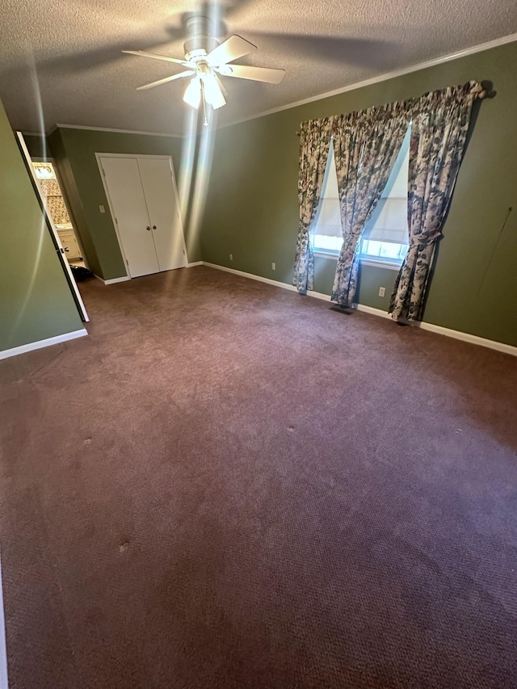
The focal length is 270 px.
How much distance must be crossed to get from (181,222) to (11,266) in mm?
3539

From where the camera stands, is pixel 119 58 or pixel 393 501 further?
pixel 119 58

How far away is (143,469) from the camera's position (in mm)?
1672

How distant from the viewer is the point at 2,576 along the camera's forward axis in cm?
121

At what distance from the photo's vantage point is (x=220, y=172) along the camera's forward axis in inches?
192

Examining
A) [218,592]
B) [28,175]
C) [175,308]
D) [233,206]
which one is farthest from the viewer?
[233,206]

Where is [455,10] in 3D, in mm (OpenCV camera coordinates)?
(1211, -2058, 1691)

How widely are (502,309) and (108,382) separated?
12.1ft

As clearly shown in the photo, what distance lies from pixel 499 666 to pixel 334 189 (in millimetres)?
3886

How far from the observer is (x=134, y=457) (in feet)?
5.74

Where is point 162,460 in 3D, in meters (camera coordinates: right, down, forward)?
(-0.60, 0.73, 1.72)

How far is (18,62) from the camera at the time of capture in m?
2.14

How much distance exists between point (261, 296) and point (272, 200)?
4.80ft

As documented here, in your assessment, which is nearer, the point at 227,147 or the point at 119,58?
the point at 119,58

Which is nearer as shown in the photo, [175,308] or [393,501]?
[393,501]

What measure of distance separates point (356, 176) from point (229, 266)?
9.83 ft

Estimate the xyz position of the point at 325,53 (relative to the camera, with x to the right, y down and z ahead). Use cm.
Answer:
(54, -235, 222)

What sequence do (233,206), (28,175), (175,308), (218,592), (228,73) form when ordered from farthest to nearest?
(233,206) → (175,308) → (28,175) → (228,73) → (218,592)

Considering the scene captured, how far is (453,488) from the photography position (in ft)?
4.98

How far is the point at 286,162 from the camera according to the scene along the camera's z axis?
149 inches

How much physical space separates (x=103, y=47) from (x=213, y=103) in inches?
32.6

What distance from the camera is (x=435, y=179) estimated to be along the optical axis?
100 inches

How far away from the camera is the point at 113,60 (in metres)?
2.20
